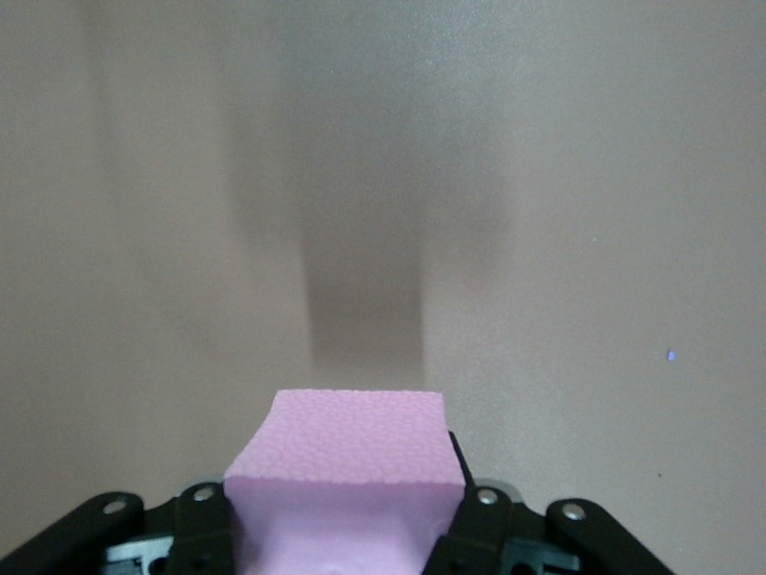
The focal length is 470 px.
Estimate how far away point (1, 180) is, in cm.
27.2
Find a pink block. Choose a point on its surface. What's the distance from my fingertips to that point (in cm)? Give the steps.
Where the fingertips would meet: pixel (357, 468), depth ≈ 16.4 cm
Pink block: pixel (347, 484), depth ≈ 10.7 cm
Forward = object depth - fingertip depth = 10.7 - 16.4 = -5.7 cm
Right of the fingertips ≈ 0.1 cm
Down from the fingertips ≈ -1.8 cm
Total distance = √(forward² + right² + down²) = √((-5.7)² + 0.1² + (-1.8)²) = 6.0 cm
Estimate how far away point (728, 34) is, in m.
0.219
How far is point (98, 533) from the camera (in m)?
0.097
